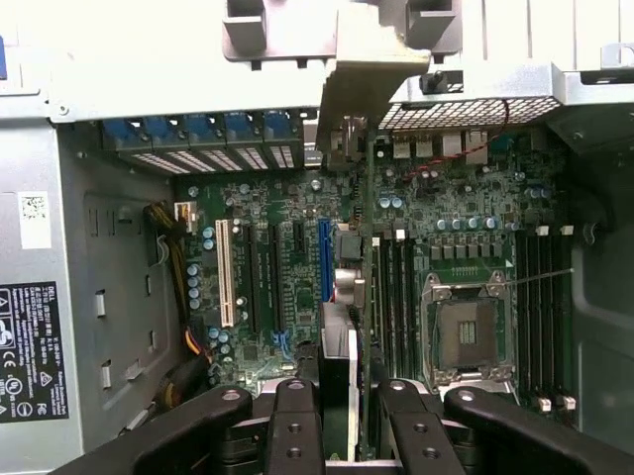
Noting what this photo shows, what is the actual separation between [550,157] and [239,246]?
270 millimetres

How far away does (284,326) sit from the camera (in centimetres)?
32.0

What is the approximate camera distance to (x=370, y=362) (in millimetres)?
129

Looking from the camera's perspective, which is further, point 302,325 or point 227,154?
point 302,325

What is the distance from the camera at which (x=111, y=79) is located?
0.555 ft

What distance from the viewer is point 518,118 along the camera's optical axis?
270 millimetres

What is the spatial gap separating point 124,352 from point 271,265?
13.0 centimetres

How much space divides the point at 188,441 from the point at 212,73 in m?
0.14

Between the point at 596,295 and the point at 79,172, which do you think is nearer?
the point at 79,172

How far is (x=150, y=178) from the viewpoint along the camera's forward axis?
273 millimetres

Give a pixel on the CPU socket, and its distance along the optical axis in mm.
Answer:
(467,336), 326 mm

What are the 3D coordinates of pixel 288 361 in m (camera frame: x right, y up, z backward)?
(-0.023, -0.099, -0.323)

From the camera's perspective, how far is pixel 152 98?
0.17m

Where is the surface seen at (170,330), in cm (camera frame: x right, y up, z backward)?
(-11.2, -6.8, -30.0)

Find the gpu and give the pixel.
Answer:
(346, 366)

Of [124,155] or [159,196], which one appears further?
[159,196]

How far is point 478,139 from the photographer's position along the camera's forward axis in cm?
29.2

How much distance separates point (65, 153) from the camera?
0.589 feet

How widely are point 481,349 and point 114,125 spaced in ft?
1.02
